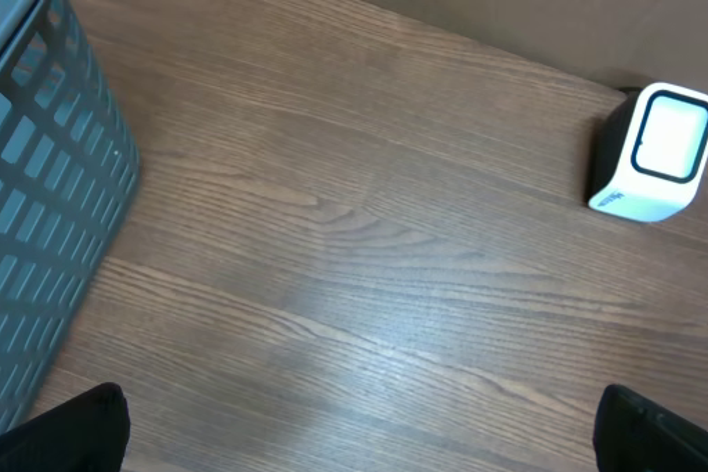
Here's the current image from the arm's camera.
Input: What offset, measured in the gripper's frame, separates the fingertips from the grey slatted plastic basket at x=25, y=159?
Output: 18.7 centimetres left / 0.7 centimetres up / 17.8 centimetres forward
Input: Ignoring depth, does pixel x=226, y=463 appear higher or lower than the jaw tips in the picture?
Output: lower
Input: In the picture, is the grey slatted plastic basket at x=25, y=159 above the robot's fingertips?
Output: yes
